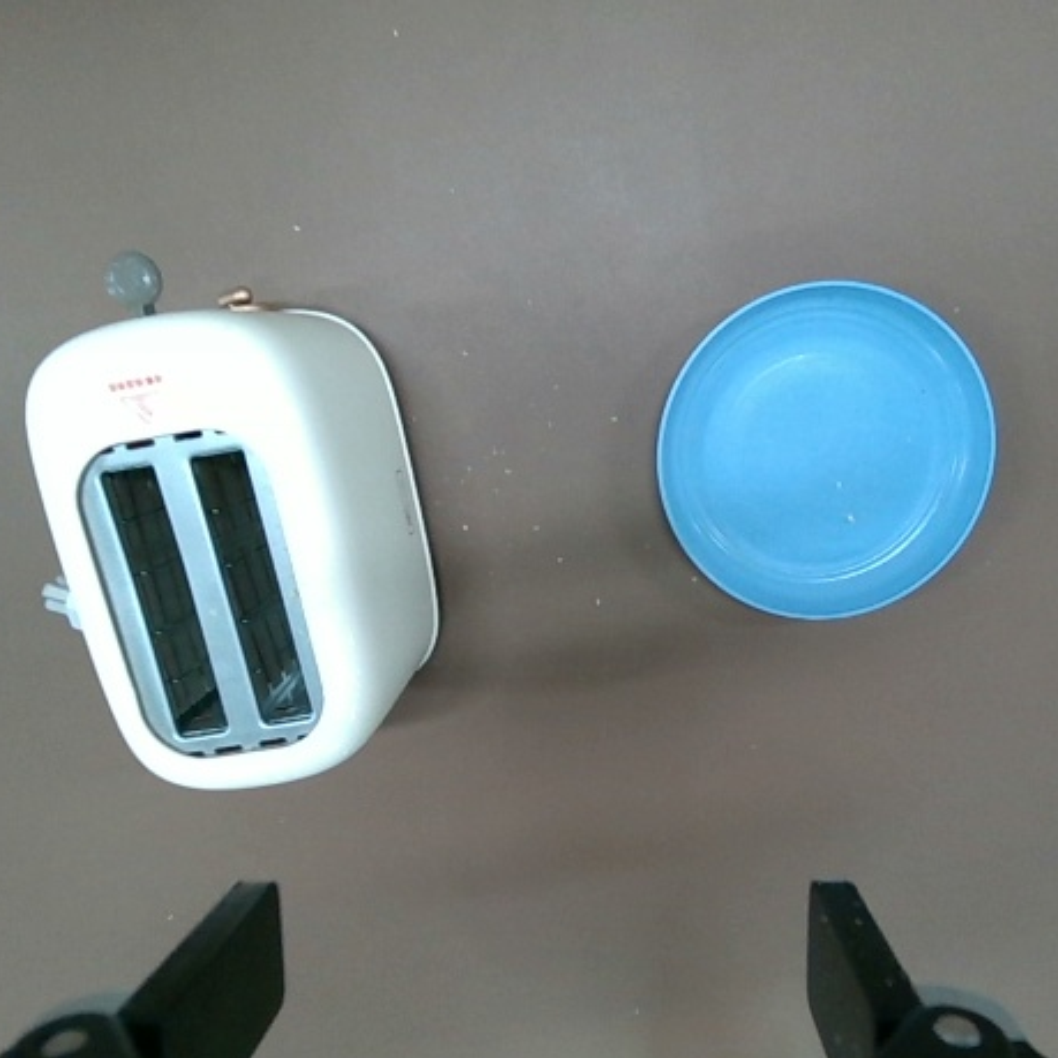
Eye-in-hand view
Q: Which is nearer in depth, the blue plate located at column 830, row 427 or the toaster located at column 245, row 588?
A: The toaster
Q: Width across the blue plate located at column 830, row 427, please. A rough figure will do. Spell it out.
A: Twenty centimetres
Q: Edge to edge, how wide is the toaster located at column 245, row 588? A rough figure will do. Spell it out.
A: Nineteen centimetres
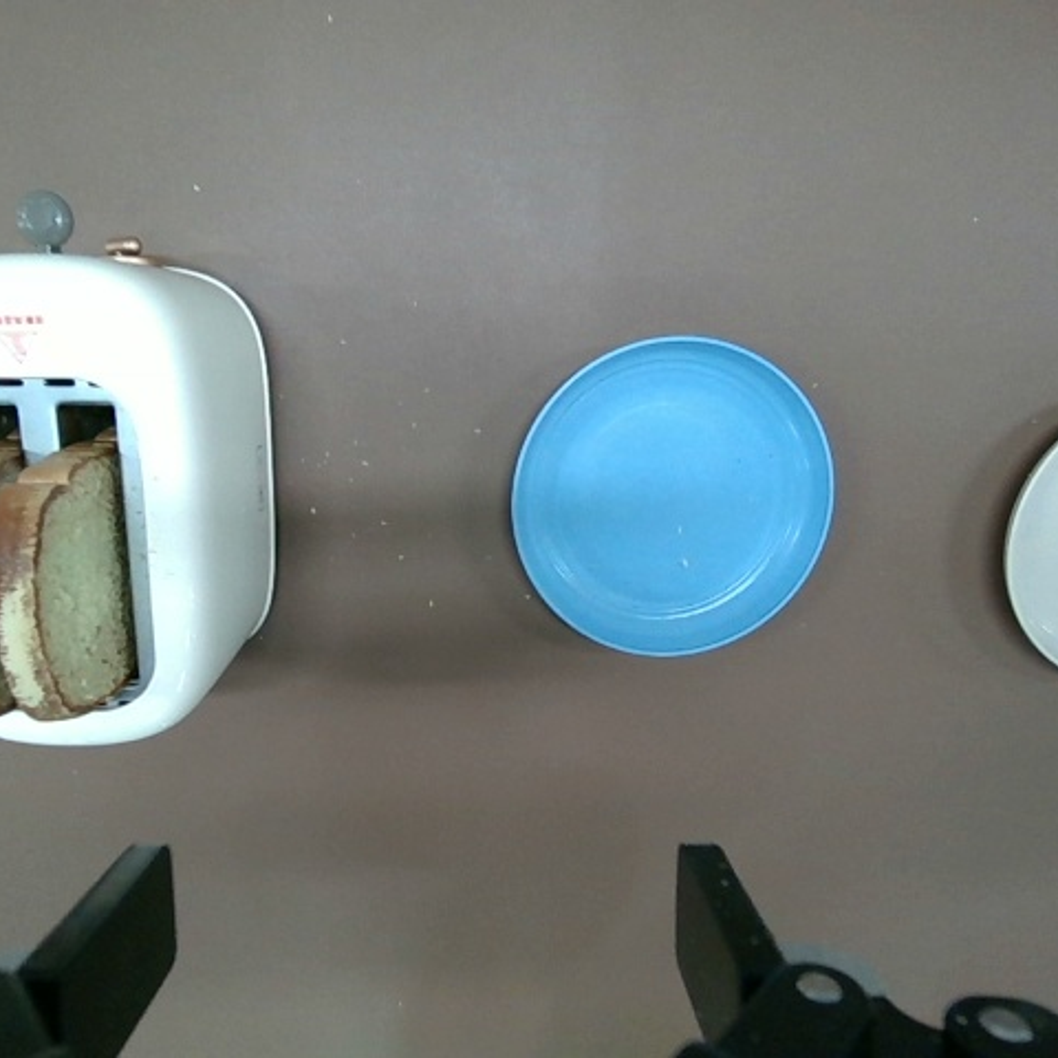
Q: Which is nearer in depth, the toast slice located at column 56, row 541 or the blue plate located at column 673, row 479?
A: The toast slice
